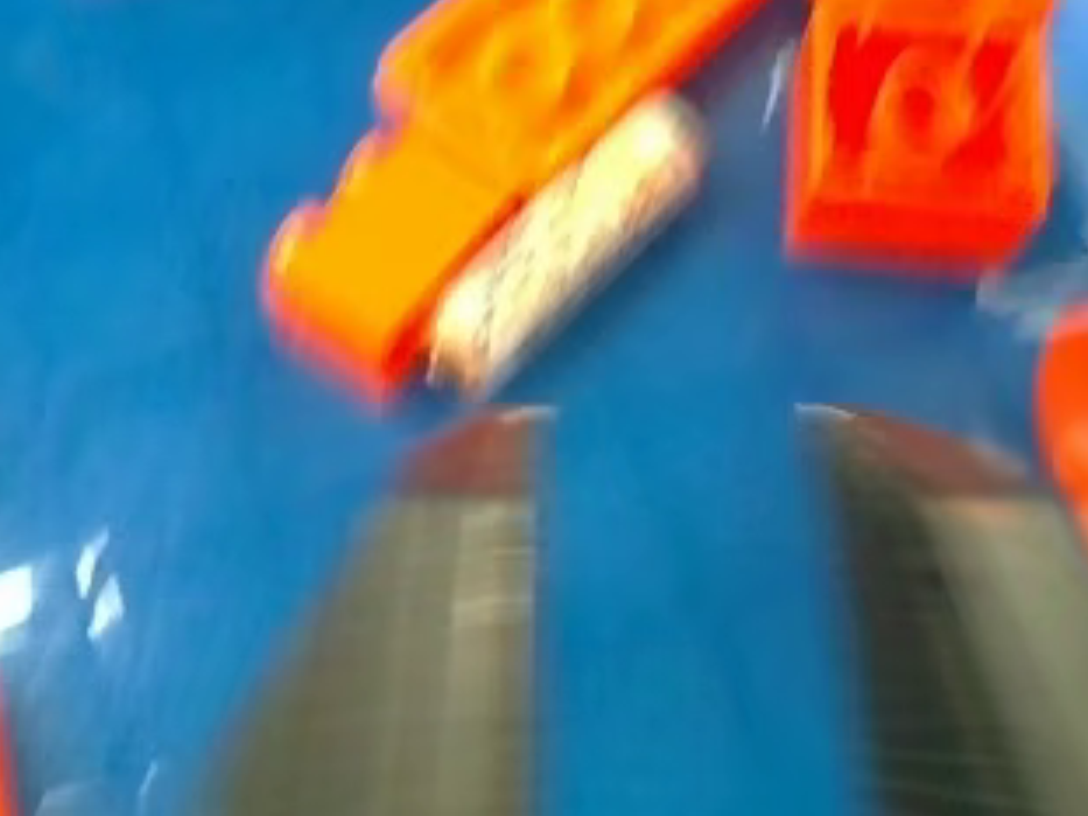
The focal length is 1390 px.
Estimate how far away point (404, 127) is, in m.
0.196
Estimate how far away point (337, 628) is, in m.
0.073
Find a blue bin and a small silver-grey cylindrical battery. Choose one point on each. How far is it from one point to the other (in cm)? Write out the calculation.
Blue bin: at (78, 127), depth ≈ 20.4 cm
Small silver-grey cylindrical battery: at (599, 208), depth ≈ 18.8 cm
Gap in the image plane ≈ 7.7 cm
Depth gap = 20.4 - 18.8 = 1.6 cm
Total distance = √(gap in the image plane² + depth gap²) = √(7.7² + 1.6²) = 7.9 cm
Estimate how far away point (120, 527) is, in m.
0.176
